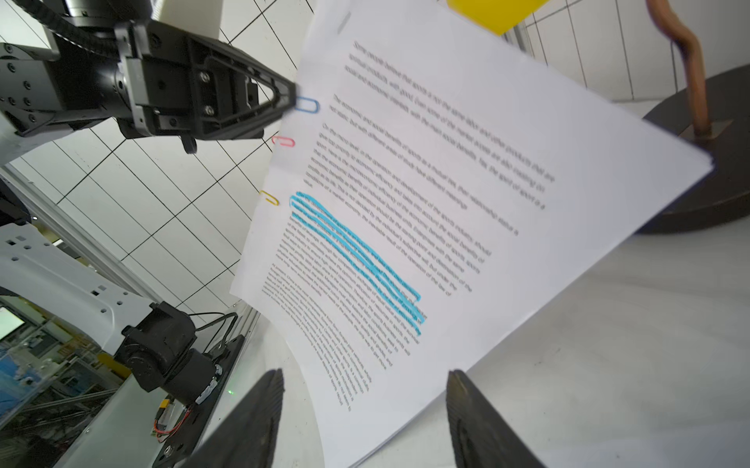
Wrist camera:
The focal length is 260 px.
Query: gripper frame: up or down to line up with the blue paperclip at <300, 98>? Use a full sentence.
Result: For pointing at the blue paperclip at <300, 98>, the required vertical shift in the gripper's own frame is up.
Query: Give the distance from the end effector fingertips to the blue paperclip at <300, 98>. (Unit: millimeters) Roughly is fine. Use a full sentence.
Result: The blue paperclip at <300, 98> lies roughly 176mm from the fingertips.
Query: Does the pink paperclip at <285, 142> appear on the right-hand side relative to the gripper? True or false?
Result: False.
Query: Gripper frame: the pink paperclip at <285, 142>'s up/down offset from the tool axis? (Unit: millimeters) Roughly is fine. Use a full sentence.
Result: To line the gripper up with the pink paperclip at <285, 142> in its own frame, it must move 56mm up.
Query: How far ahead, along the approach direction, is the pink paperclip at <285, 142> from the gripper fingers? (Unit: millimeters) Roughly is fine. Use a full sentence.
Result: Looking down the gripper's axis, the fingertips are behind the pink paperclip at <285, 142> by 152mm.
